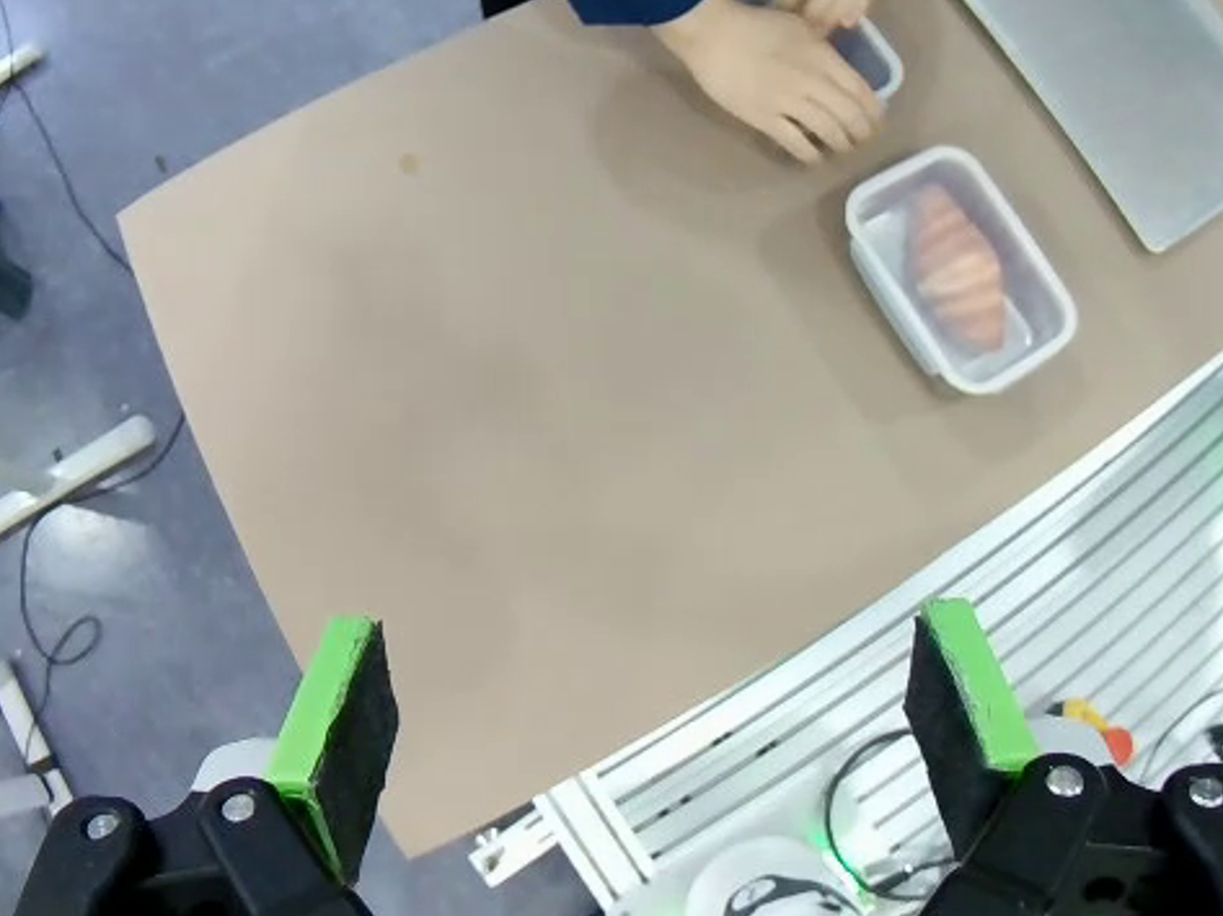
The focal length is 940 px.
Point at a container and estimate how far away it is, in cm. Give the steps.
Position in the image: (957, 267)
Opposite edges: (886, 168), (1025, 377)
Size in pixels = √((1025 − 886)² + (377 − 168)²) = 251 px
Real size ≈ 19.9 cm
Distance from the camera = focal length × real size / size in pixels = 940 × 19.9 / 251 = 74.5 cm
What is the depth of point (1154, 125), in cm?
82.3
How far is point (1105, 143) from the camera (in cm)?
81.2
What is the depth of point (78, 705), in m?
1.451
